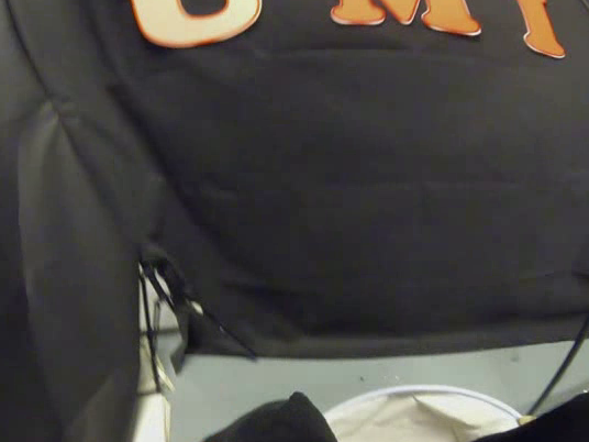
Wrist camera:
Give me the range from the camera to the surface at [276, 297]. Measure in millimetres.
913 millimetres

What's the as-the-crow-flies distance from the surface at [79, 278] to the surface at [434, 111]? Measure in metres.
0.884 metres

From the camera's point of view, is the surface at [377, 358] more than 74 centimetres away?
Yes

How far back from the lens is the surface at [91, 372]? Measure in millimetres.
602 millimetres

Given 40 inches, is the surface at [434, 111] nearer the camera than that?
Yes

